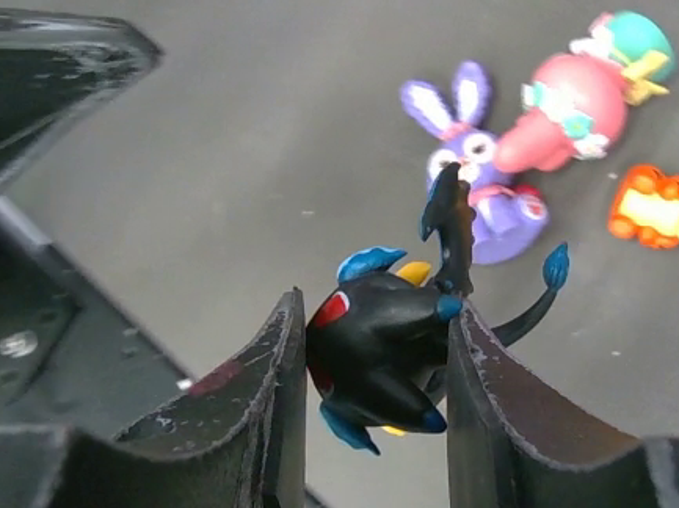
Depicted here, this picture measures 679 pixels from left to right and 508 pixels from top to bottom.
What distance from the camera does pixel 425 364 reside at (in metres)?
0.10

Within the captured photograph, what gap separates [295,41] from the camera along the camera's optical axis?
12.50 inches

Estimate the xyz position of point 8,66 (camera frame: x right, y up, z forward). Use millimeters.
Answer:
(-72, 41, 139)

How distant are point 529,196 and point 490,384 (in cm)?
16.1

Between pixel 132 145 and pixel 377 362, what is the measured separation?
0.29 m

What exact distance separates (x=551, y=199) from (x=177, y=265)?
19.3cm

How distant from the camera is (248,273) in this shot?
314mm

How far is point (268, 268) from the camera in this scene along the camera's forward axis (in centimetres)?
30.9

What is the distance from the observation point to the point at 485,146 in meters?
0.24

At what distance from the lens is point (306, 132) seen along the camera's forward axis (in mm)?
309

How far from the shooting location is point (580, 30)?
0.842ft

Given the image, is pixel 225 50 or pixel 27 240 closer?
pixel 225 50

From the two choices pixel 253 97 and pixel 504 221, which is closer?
pixel 504 221

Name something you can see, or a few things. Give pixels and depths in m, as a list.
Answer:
- pink toy [582, 102]: 0.214 m
- purple bunny [472, 160]: 0.241 m
- orange toy [676, 214]: 0.213 m

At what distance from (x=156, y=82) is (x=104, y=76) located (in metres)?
0.22

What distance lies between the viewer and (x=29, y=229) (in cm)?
38.0

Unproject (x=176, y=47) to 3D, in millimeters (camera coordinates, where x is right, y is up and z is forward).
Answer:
(-91, 116, 350)

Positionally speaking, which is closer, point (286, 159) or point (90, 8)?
point (286, 159)
